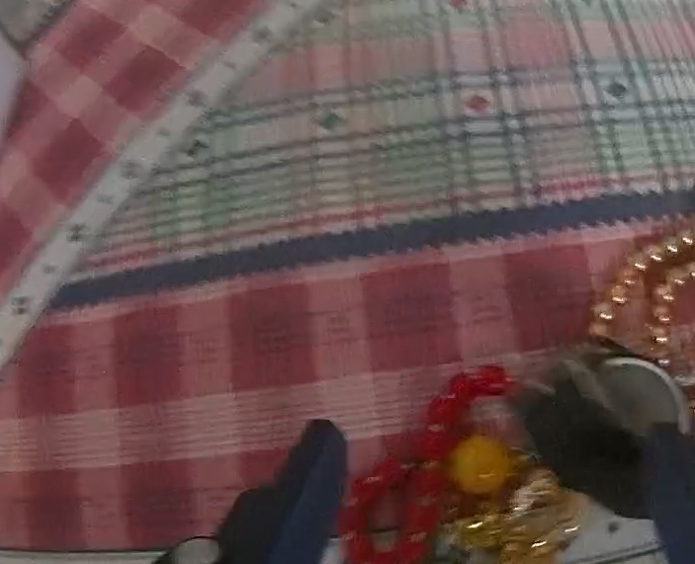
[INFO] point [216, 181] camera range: 0.219 metres
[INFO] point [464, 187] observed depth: 0.202 metres
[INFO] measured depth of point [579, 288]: 0.186 metres
